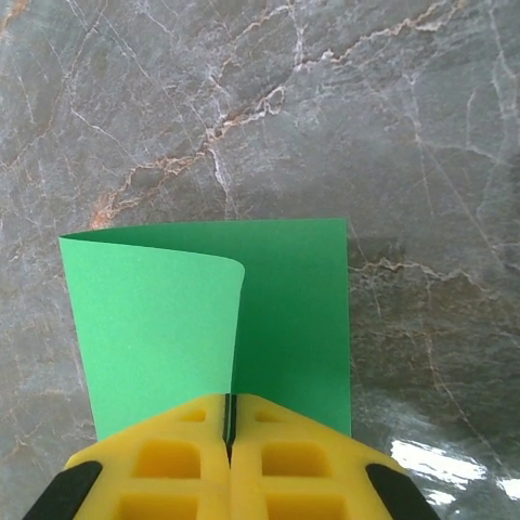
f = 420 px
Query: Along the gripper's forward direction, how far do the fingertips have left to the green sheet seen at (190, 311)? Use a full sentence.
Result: The gripper's remaining advance to be level with the green sheet seen at (190, 311) is 2.8 centimeters.
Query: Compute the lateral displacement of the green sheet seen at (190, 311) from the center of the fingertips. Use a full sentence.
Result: Compared with the fingertips, the green sheet seen at (190, 311) sits off to the side by 1.2 centimeters to the left.
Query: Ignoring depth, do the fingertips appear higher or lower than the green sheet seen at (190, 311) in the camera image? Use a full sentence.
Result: In the camera image, the fingertips appear lower than the green sheet seen at (190, 311).
